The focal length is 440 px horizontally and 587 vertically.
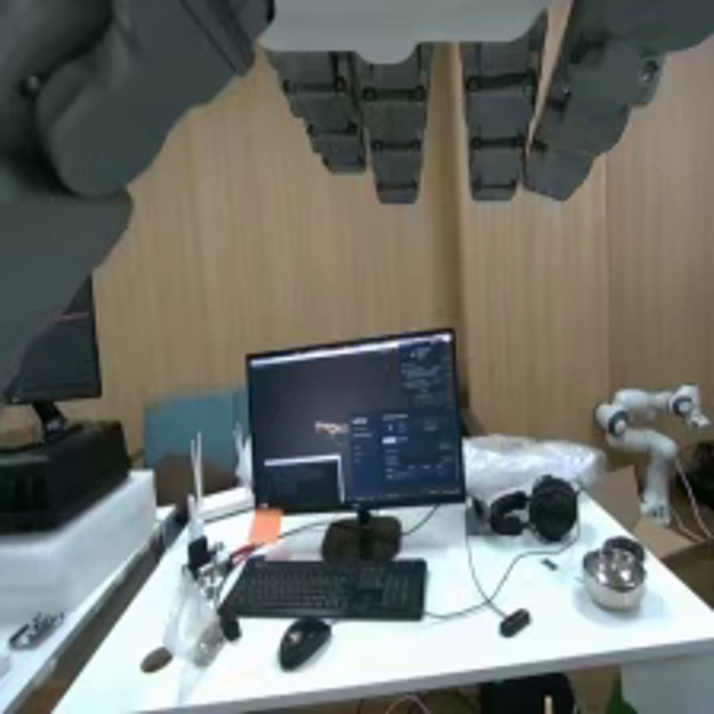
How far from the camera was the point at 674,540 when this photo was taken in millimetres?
2030

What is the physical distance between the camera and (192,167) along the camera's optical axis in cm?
276.2

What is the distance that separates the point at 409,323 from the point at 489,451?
1.714m

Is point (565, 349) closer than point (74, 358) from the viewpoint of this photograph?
No

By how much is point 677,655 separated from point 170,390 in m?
2.820

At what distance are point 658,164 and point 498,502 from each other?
98.98 inches

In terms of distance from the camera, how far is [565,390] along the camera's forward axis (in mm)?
2587

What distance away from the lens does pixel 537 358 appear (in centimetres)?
257.2

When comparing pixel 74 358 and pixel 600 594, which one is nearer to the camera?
pixel 600 594

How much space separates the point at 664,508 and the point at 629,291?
1.030 metres

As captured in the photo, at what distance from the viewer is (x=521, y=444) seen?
1306mm

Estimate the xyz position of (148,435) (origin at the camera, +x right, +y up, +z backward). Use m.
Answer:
(-1.205, -0.341, -2.455)

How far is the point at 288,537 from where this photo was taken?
121.1 cm

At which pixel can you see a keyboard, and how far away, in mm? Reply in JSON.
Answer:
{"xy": [326, 588], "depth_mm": 975}

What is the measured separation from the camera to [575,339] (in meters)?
2.561

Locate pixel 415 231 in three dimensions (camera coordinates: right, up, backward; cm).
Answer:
(34.3, 59.1, -276.8)

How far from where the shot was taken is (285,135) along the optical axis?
2719 mm

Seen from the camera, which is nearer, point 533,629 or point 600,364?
point 533,629
